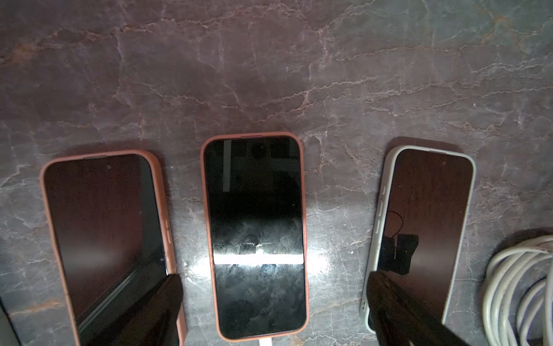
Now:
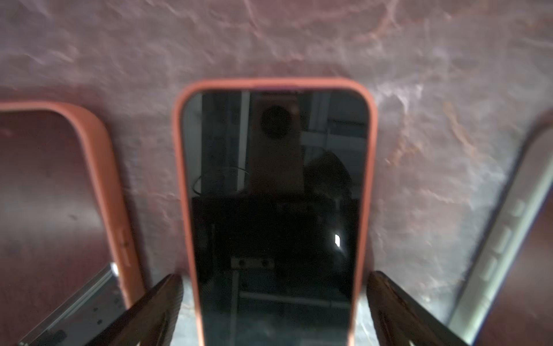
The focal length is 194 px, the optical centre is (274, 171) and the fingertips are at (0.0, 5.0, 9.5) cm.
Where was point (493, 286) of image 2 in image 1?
[380, 236]
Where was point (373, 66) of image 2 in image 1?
[301, 123]
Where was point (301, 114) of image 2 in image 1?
[270, 147]
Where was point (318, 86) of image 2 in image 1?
[273, 135]
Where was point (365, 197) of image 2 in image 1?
[305, 191]
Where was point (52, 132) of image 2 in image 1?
[130, 165]
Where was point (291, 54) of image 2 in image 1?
[259, 119]
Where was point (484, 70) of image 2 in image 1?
[356, 122]
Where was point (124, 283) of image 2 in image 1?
[167, 252]
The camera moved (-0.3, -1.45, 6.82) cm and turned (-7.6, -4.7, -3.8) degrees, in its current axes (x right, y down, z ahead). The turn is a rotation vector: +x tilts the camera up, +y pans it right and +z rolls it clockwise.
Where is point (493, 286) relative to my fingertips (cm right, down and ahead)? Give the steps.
Match in image 1: (380, 236)
Lens distortion: small
Corrected for the turn = (380, 236) rotated by (7.6, 4.7, 3.8) degrees = (393, 218)
Disparity in x = 393 - 493 = -100 px
Pixels from centre = 393 - 274 = 119 px
Depth = (focal length × move right - pixels from centre × move ahead) / disparity = (194 × (-0.3) - 119 × 6.82) / (-100) = (-58.2 - 811.58) / (-100) = -869.78 / (-100) = 8.7 cm
Right of the camera ≈ 9.9 cm
Down from the camera ≈ 4.8 cm
From the fingertips = (right, down, depth) - fingertips = (9.9, 4.8, 8.7) - (0.0, 5.0, 9.5) = (9.9, -0.2, -0.8) cm
Between the fingers? no
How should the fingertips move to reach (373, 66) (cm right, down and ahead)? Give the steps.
Match in image 1: (301, 123)
Lens distortion: small
Corrected for the turn = (301, 123) rotated by (7.6, 4.7, 3.8) degrees = (323, 96)
Disparity in x = 323 - 373 = -50 px
Pixels from centre = 323 - 274 = 49 px
Depth = (focal length × move right - pixels from centre × move ahead) / disparity = (194 × (-0.3) - 49 × 6.82) / (-50) = (-58.2 - 334.18) / (-50) = -392.38 / (-50) = 7.8 cm
Right of the camera ≈ 4.0 cm
Down from the camera ≈ -4.0 cm
From the fingertips = (right, down, depth) - fingertips = (4.0, -4.0, 7.8) - (0.0, 5.0, 9.5) = (4.0, -9.0, -1.7) cm
Between the fingers? no
